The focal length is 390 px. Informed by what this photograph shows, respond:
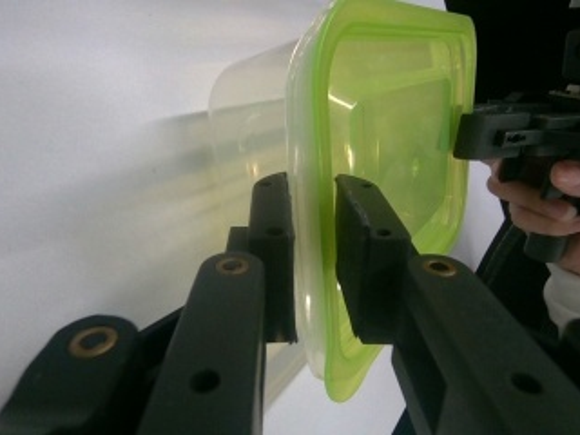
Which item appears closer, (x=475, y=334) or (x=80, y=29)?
(x=475, y=334)

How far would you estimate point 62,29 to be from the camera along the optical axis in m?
0.112

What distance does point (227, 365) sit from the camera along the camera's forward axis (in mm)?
54

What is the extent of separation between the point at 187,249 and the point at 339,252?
0.186 feet

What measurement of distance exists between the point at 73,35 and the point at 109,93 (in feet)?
0.060

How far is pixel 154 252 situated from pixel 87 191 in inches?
1.06

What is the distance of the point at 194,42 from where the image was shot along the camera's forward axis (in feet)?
0.497

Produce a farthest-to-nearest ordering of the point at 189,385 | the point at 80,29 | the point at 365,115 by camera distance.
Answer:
the point at 365,115, the point at 80,29, the point at 189,385

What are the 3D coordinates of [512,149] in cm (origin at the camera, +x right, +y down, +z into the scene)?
(11.6, -3.6, 20.6)

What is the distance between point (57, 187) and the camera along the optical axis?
0.103 m

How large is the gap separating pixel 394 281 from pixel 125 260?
77 mm

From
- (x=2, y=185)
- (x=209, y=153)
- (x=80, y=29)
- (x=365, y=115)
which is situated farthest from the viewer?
(x=365, y=115)

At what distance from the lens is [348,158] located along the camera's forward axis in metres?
0.164

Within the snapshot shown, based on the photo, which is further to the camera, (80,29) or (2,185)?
(80,29)

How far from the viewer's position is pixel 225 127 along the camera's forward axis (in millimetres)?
150

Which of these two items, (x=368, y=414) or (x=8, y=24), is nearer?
(x=8, y=24)

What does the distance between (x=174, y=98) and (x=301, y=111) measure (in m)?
0.062

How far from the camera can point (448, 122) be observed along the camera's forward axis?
0.658 feet

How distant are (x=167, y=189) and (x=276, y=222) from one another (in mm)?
57

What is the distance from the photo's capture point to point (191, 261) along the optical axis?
5.23 inches

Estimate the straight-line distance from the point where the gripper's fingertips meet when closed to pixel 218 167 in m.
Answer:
0.052

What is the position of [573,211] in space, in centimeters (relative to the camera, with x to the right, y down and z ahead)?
(17.2, -0.4, 23.8)

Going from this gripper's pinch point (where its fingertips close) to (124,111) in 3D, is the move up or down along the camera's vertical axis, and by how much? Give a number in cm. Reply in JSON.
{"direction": "up", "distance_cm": 2.9}

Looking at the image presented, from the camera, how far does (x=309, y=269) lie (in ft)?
0.340

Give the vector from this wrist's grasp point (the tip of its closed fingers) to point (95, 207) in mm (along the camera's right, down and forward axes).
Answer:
(-59, 2, 3)

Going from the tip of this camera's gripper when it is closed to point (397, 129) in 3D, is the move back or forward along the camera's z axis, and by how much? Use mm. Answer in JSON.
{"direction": "forward", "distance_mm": 72}

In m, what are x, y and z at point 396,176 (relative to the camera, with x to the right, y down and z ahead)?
(0.051, -0.019, 0.188)
